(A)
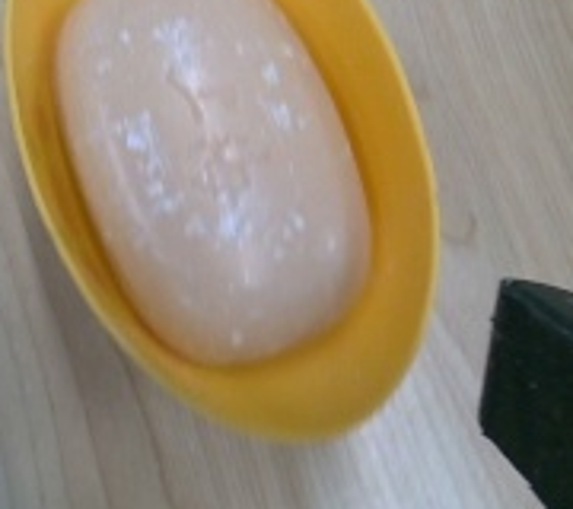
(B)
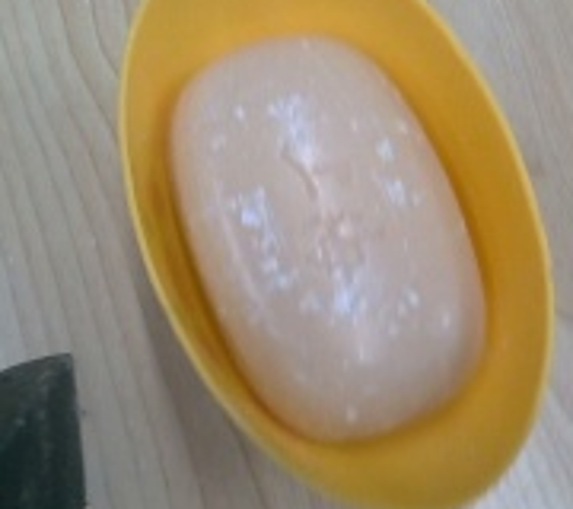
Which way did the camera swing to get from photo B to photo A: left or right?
right
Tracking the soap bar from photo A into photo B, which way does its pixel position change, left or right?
right
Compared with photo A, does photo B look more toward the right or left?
left
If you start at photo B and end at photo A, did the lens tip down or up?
down
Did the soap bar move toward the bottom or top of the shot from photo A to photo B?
bottom
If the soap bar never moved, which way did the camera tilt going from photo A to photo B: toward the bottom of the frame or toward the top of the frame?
toward the top of the frame
